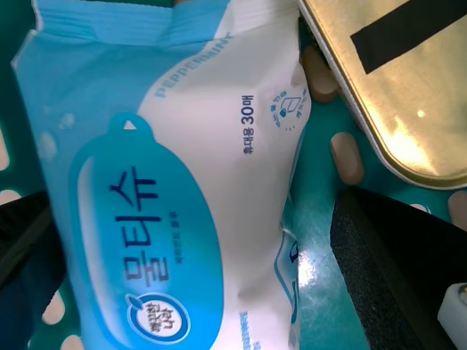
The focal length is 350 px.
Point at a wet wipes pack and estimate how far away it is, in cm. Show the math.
Location: (169, 190)
Edges: (50, 197), (290, 183)
Apparent span = √((290 - 50)² + (197 - 183)²) = 240 px
Actual span ≈ 7.0 cm
Depth = focal length · actual span / apparent span = 350 · 7.0 / 240 = 10.2 cm
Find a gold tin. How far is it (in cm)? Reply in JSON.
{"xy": [445, 114], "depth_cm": 8.4}
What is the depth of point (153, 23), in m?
0.103
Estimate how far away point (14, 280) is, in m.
0.079
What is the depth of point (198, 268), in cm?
9.9
